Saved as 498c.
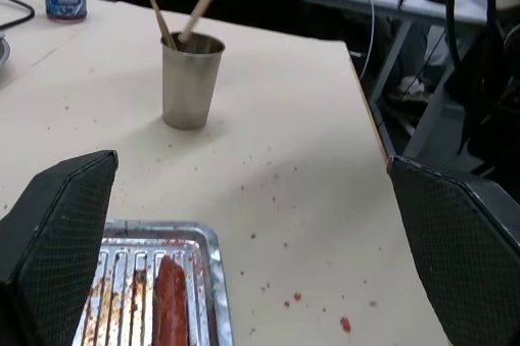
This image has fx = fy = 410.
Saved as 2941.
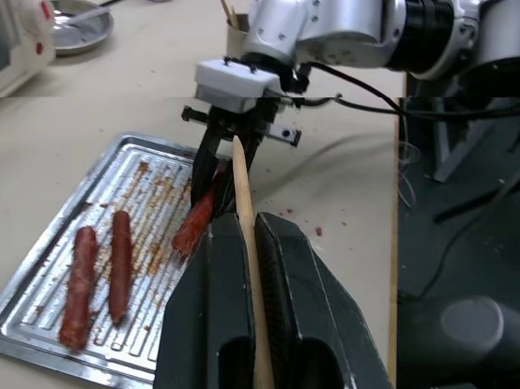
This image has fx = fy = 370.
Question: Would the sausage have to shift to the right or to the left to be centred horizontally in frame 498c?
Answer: Right.

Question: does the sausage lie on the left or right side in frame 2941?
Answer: Left.

